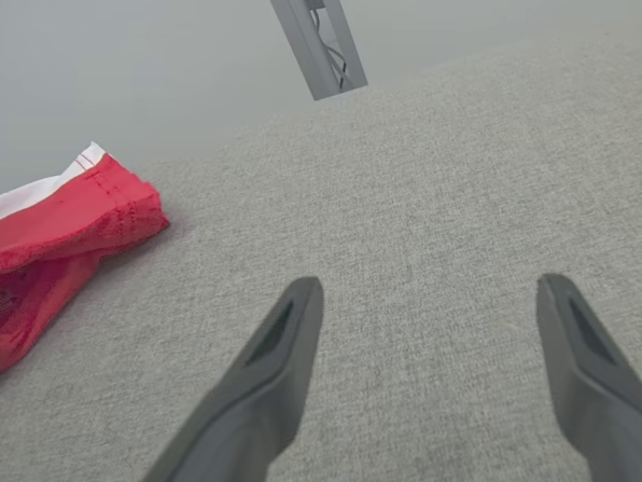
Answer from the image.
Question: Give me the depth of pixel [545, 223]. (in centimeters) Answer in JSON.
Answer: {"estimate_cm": 17.6}

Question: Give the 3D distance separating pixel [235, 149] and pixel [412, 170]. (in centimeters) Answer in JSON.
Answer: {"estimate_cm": 13.9}

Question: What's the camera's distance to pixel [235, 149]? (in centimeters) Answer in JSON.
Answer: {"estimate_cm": 33.6}

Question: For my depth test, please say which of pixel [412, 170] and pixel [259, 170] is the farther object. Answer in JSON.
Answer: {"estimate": "pixel [259, 170]"}

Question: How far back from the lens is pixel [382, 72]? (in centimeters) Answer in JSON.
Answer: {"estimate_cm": 64.5}

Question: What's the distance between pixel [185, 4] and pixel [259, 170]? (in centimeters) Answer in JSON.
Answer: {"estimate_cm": 39.8}

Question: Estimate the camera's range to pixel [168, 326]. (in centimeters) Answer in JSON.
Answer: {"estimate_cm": 20.9}

